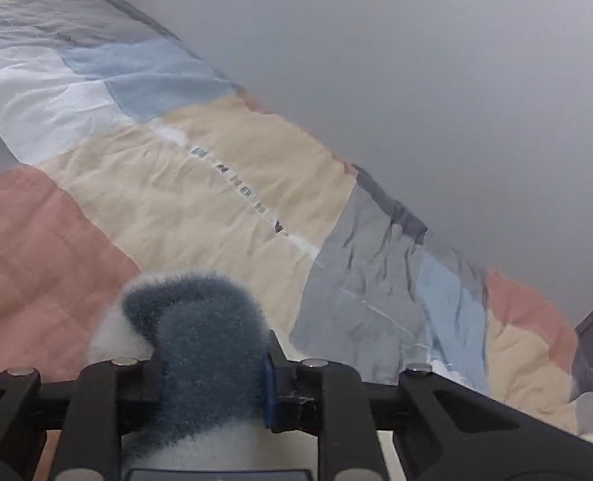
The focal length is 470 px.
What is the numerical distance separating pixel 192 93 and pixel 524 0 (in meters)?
1.46

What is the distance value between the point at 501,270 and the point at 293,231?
5.247ft

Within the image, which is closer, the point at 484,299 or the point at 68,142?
the point at 68,142

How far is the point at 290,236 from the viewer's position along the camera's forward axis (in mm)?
529

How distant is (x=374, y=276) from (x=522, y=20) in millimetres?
1467

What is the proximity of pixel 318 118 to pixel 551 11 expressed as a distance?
1.04 metres

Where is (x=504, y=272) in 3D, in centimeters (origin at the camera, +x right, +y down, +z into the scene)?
(88.6, 13.5, 187.4)

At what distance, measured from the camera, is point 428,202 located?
6.062ft

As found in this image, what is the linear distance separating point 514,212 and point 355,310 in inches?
61.09

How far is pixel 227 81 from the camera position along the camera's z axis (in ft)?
2.45

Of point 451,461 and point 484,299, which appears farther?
point 484,299

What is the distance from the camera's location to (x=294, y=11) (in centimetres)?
168.0

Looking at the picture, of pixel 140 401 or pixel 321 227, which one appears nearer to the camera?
pixel 140 401

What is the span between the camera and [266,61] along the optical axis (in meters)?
1.78

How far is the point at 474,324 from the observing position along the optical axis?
659 millimetres

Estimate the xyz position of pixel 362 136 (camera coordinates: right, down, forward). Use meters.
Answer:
(0.263, -0.403, 1.810)

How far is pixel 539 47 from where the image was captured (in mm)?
1508

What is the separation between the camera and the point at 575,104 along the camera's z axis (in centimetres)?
155.2

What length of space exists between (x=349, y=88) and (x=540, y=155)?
80.4 centimetres

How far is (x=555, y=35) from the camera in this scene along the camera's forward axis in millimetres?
1472

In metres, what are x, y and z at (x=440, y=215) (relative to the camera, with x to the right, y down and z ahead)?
(0.583, -0.099, 1.854)

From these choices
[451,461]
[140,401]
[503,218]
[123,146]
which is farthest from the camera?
[503,218]

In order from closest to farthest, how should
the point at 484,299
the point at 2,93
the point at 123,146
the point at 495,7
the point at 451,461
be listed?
1. the point at 451,461
2. the point at 2,93
3. the point at 123,146
4. the point at 484,299
5. the point at 495,7
